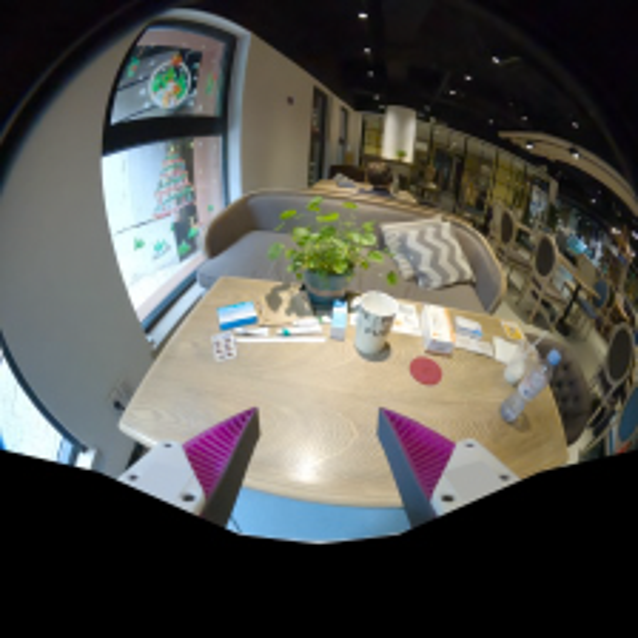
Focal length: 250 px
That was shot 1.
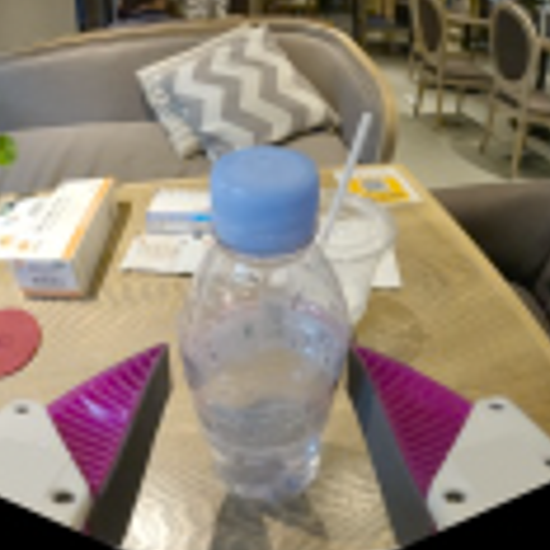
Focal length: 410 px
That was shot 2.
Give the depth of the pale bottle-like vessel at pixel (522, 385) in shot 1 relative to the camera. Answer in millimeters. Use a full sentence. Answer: The estimated depth of the pale bottle-like vessel at pixel (522, 385) in shot 1 from the camera is 402 millimetres.
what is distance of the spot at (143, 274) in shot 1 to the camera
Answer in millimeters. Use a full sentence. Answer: The spot at (143, 274) in shot 1 has a depth from the camera of 1068 millimetres.
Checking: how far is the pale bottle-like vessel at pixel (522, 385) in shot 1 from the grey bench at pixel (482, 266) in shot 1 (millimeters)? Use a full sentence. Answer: A straight line from the pale bottle-like vessel at pixel (522, 385) in shot 1 to the grey bench at pixel (482, 266) in shot 1 would be 1143 millimetres long.
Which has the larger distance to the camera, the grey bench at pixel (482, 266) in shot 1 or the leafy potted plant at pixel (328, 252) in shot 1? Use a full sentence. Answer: Of the grey bench at pixel (482, 266) in shot 1 and the leafy potted plant at pixel (328, 252) in shot 1, the one farther from the camera is the grey bench.
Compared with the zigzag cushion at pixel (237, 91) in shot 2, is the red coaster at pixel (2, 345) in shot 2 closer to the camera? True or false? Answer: true
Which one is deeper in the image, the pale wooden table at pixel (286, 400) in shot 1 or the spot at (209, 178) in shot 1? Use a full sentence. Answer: Depth comparison of the spot at (209, 178) in shot 1 and the pale wooden table at pixel (286, 400) in shot 1: the farther is the spot at (209, 178) in shot 1.
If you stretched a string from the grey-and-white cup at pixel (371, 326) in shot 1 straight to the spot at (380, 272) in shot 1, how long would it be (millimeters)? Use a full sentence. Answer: distance from the grey-and-white cup at pixel (371, 326) in shot 1 to the spot at (380, 272) in shot 1 is roughly 936 millimetres
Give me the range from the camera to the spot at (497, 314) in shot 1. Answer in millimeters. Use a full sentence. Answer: From the look of it, the spot at (497, 314) in shot 1 is 2110 millimetres from the camera.
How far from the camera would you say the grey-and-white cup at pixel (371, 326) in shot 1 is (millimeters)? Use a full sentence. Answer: The camera is separated from the grey-and-white cup at pixel (371, 326) in shot 1 by 550 millimetres.
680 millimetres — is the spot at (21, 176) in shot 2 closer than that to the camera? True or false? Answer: false
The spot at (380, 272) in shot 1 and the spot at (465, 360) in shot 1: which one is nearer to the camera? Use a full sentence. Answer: The nearer to the camera, of the spot at (380, 272) in shot 1 and the spot at (465, 360) in shot 1, is the spot at (465, 360) in shot 1.
